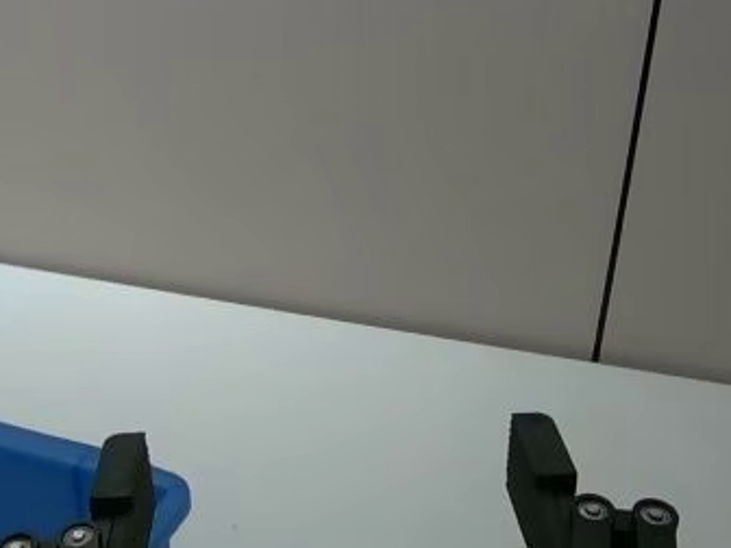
150 centimeters: is the point at column 29, row 116 farther than that from the camera? Answer in JSON.
Answer: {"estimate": false}
Not the pixel distance, the real one: how far is the point at column 59, row 372 from the point at column 29, row 116, in centimetres? Answer in JSON.
Answer: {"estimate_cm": 20.2}
What's the z-distance of the point at column 381, row 420 from the camera, in centimetres? Answer in JSON.
Answer: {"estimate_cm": 51.8}
